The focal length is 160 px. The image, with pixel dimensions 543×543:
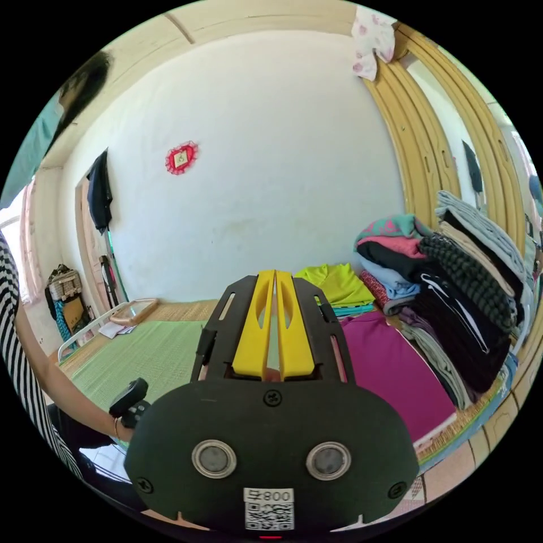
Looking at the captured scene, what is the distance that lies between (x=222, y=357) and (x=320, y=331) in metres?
0.048

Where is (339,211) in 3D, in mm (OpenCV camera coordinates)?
(425, -424, 908)

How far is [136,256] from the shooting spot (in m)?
1.132

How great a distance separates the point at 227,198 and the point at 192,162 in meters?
0.406

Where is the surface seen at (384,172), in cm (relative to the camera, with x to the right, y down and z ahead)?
(75.7, -71.6, 77.2)

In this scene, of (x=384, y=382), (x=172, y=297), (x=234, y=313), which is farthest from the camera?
(x=172, y=297)

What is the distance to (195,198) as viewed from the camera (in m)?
0.944

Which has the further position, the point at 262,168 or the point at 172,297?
the point at 172,297

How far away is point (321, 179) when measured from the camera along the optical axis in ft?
2.788

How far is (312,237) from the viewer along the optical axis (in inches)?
38.64

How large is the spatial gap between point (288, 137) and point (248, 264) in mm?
902

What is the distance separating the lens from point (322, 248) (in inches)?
39.40

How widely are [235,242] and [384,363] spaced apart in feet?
3.307

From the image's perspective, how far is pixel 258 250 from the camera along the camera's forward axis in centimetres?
103.7

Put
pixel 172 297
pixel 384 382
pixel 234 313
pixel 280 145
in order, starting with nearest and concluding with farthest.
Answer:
1. pixel 234 313
2. pixel 384 382
3. pixel 280 145
4. pixel 172 297

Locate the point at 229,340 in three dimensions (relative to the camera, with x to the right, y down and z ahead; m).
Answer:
(-0.021, 0.029, 0.069)

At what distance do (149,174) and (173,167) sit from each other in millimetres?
263

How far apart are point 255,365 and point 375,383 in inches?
13.83

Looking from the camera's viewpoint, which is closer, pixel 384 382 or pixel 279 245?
pixel 384 382

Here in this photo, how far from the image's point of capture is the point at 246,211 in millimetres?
958

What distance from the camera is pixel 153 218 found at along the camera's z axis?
100.7 centimetres

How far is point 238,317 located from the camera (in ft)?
0.264

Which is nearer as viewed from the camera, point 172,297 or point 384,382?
point 384,382
